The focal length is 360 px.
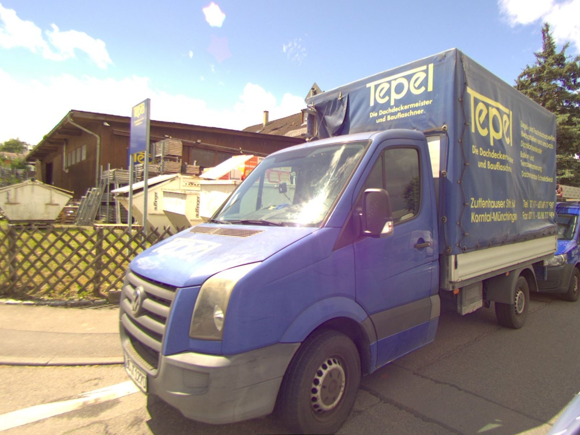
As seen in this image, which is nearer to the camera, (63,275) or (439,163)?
(439,163)

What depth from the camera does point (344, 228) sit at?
2.54m

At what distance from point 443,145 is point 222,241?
2.30 metres

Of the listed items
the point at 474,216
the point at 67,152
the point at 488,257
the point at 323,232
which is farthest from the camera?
the point at 67,152

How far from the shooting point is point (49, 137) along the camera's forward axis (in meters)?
23.4

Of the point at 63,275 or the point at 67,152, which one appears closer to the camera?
the point at 63,275

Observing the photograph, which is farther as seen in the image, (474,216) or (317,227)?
(474,216)

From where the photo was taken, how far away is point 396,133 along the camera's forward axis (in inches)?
121

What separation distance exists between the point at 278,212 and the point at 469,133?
2.05 metres

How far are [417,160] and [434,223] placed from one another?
1.96 ft

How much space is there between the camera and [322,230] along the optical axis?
2462mm

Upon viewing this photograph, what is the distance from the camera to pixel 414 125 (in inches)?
145

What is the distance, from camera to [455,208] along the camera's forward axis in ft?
11.0

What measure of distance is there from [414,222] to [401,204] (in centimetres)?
38

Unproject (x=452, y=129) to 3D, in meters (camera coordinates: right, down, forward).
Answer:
(1.55, -0.80, 3.36)

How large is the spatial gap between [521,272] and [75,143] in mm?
24055

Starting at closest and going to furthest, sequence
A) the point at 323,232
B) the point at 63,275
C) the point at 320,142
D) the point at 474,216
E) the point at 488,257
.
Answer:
the point at 323,232 < the point at 320,142 < the point at 474,216 < the point at 488,257 < the point at 63,275

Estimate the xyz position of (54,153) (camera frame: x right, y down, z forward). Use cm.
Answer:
(-1870, -491, 2921)

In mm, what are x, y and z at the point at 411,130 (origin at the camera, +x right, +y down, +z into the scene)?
(1105, -761, 3229)

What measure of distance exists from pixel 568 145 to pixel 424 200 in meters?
22.9

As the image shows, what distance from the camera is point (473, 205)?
3533 millimetres

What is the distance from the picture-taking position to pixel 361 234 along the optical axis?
264 cm

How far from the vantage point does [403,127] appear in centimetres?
318
